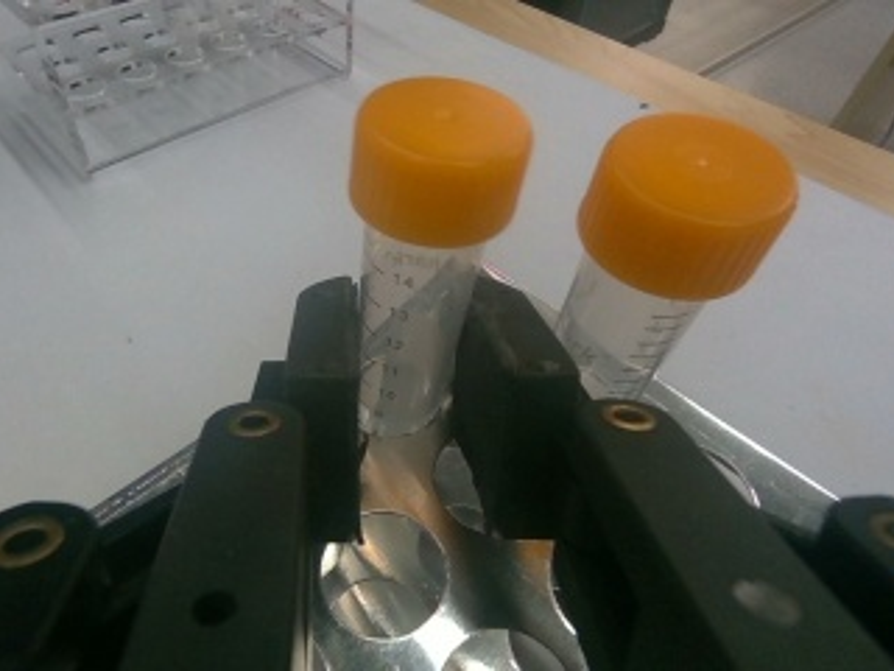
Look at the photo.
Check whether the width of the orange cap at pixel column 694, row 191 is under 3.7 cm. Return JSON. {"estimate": true}
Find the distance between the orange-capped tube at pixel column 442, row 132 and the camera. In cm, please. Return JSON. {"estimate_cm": 5.8}
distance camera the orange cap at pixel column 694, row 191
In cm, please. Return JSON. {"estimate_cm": 6.4}
